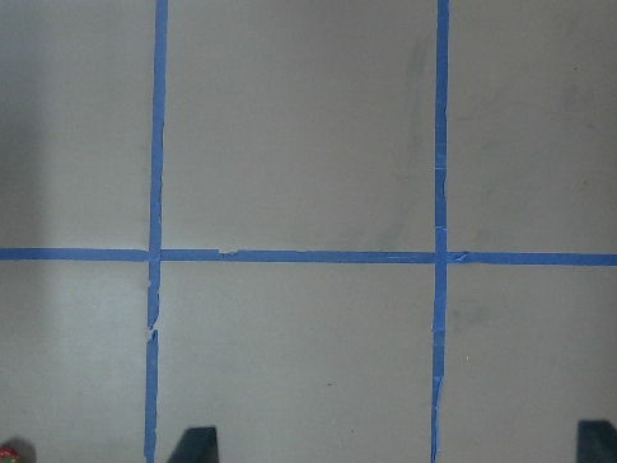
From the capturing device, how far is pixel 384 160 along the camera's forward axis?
50.1 cm

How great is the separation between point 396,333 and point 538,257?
0.14m

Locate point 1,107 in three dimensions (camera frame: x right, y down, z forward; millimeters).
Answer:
(-261, -106, 522)

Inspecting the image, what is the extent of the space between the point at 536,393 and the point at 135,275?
13.95 inches

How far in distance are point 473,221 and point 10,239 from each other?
394mm

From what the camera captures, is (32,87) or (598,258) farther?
(32,87)

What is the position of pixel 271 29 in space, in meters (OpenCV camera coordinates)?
(-0.031, -0.173, 0.509)

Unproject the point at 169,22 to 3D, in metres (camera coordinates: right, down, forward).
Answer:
(-0.119, -0.180, 0.515)

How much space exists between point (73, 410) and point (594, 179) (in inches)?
19.05

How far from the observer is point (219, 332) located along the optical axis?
507mm

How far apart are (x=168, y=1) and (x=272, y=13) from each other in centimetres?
9.0

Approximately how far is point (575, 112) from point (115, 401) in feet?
1.52

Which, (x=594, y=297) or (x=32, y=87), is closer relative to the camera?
(x=594, y=297)

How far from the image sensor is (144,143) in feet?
1.69

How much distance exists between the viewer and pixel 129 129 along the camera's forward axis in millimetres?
515

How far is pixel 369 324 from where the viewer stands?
0.50 metres

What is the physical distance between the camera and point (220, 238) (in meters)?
0.51

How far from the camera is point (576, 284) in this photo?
490mm

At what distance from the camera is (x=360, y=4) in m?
0.51

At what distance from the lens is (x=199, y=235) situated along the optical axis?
51.0cm
